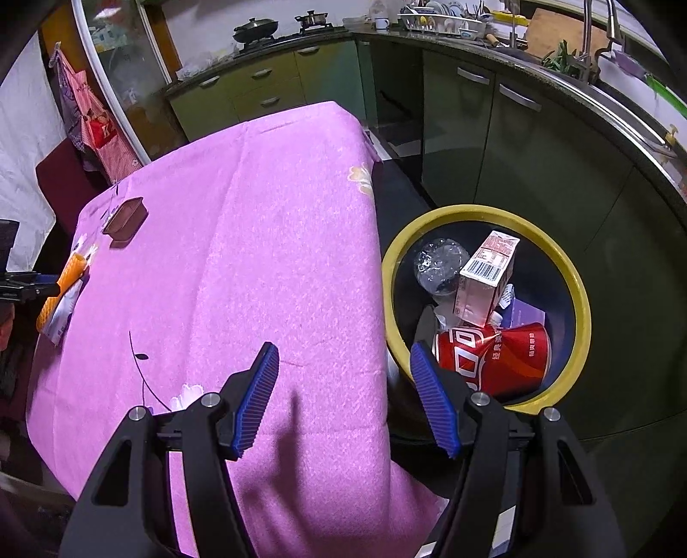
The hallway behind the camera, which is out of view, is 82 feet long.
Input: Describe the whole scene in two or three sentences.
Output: A table with a pink cover stands in a kitchen with dark green cabinets, and a brown tray and an orange item lie near its far left side. Beside the table is a round bin with a yellow rim, holding a red can, a small carton and other rubbish. Two black gripper fingers with blue pads reach in from the bottom, and part of another dark device shows at the left edge.
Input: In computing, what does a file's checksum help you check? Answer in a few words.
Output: Whether its data has changed
Input: Okay, the point seen at (x=498, y=356) versus the brown tray seen at (x=126, y=221): which one's closer to the camera?
Output: the point seen at (x=498, y=356)
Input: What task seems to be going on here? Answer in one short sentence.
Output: Rubbish seems to be getting cleared from the table into a bin.
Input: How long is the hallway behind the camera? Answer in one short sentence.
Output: The hallway is 82 feet long.
Input: Are the camera and the milk carton seen at (x=485, y=279) separated by more than 20 inches?
Output: no
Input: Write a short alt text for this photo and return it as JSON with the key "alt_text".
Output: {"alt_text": "A gripper's view of a kitchen with a pink-covered table and a yellow-rimmed bin holding rubbish."}
Input: depth from camera for the surface at (x=163, y=419)
Use inches.
Output: 2.5 inches
Input: What's the z-distance of the surface at (x=443, y=327) from the camera, in inches?
Output: 11.2 inches
